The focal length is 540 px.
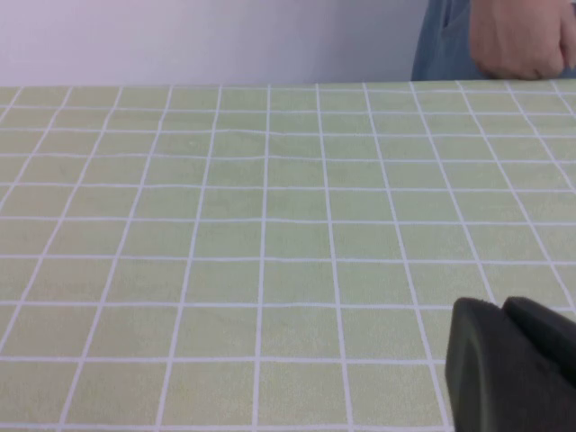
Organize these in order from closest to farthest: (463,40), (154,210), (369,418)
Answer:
(369,418) → (154,210) → (463,40)

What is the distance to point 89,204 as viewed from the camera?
0.474 meters

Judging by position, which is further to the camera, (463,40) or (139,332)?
(463,40)

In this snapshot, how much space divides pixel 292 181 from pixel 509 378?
16.62 inches

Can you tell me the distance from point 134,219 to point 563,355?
408mm

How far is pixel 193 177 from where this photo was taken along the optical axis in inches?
19.84

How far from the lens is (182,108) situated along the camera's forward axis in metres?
0.600

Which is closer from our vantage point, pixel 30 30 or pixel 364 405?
pixel 364 405

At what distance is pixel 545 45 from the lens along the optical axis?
0.611 metres

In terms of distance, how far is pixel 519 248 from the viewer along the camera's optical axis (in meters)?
0.436

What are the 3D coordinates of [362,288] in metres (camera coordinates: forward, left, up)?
(0.403, -0.058, -0.048)

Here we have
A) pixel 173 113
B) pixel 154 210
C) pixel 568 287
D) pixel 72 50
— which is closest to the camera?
pixel 568 287

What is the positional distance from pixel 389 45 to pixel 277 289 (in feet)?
1.756

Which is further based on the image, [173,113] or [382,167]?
[173,113]

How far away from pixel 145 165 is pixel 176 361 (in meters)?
0.229

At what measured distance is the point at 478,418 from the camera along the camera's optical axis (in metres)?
0.093

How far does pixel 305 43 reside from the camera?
2.629 ft

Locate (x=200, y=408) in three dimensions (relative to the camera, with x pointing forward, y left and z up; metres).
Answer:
(0.330, 0.051, -0.112)

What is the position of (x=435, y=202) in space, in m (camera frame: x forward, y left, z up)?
(0.478, -0.132, 0.018)

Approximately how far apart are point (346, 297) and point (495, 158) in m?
0.236

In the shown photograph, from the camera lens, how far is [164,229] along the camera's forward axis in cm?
45.0

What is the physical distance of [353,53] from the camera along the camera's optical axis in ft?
2.665

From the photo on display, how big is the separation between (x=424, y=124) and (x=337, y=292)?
0.256 meters
